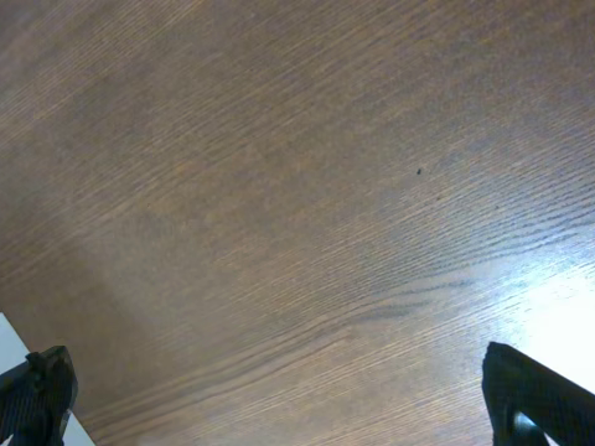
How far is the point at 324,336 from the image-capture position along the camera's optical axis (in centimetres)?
32.2

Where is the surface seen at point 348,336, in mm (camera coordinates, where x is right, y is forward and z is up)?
(40, 320, -89)

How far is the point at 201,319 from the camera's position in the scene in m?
0.329

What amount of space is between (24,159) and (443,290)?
354 millimetres

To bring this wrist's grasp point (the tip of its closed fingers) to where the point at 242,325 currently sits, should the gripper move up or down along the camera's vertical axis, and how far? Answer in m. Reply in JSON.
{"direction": "down", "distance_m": 0.049}

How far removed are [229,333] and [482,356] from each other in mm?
196

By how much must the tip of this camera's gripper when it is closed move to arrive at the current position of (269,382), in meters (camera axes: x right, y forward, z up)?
(-0.016, 0.237, -0.097)

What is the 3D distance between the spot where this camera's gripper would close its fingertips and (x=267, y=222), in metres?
0.220

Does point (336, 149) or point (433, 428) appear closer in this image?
point (336, 149)

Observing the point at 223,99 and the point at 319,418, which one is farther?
the point at 319,418

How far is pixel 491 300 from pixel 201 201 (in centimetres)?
23.1

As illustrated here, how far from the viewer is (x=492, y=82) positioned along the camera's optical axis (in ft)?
0.930

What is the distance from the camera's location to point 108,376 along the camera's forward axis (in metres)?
0.345

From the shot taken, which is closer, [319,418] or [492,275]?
[492,275]

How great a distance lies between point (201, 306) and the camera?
327mm

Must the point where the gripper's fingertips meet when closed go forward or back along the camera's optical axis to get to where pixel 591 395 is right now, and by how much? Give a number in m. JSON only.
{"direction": "back", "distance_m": 0.022}

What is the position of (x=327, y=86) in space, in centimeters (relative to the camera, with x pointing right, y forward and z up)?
(2.1, 29.3, 9.9)

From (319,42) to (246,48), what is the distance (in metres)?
0.054

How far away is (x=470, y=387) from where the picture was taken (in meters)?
0.318

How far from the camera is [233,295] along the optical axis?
0.323 metres

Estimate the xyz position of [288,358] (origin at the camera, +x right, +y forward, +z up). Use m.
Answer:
(-0.008, 0.327, -0.110)

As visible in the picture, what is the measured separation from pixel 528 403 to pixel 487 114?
24.8cm

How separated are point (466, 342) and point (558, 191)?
0.126 m

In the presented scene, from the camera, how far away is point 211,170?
0.309 meters

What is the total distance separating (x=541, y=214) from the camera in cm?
29.4
